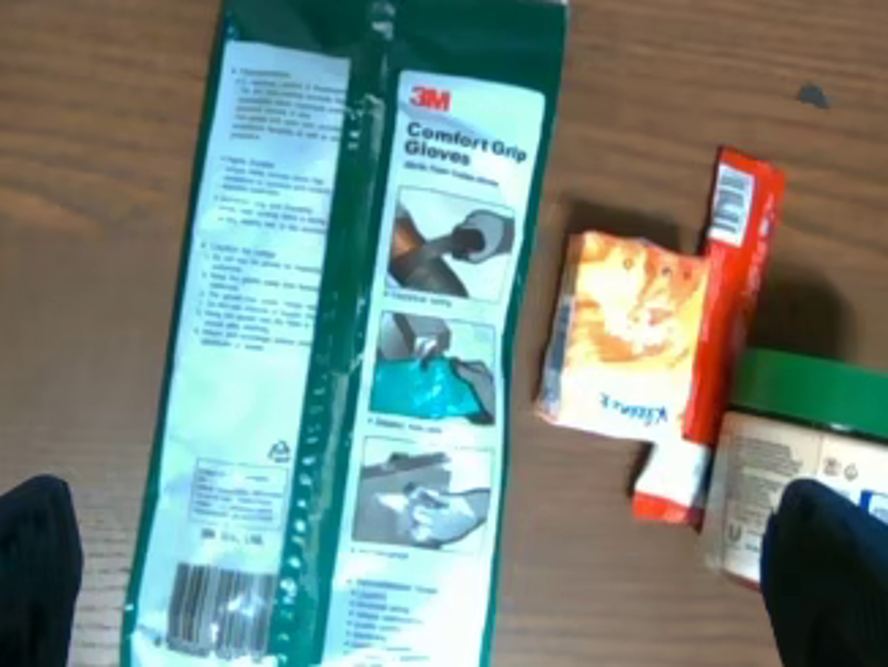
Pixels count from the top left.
**Question:** Does the jar sit sideways between the green glove pack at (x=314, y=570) and the image's right edge?
A. yes
B. no
**Answer:** A.

**Question:** If the jar and the green glove pack were packed into a tray keeping their left-to-right order from the photo, which end would the jar go in, left or right?
A. right
B. left
**Answer:** A.

